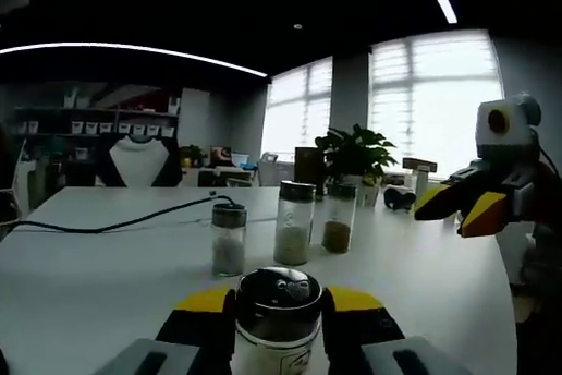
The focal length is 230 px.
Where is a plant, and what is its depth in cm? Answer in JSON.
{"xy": [358, 153], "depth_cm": 98.4}
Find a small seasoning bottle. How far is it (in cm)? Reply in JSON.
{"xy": [228, 217], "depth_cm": 27.5}
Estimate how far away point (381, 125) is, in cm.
255.8
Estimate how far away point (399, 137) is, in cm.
238.4
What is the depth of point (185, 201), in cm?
74.5
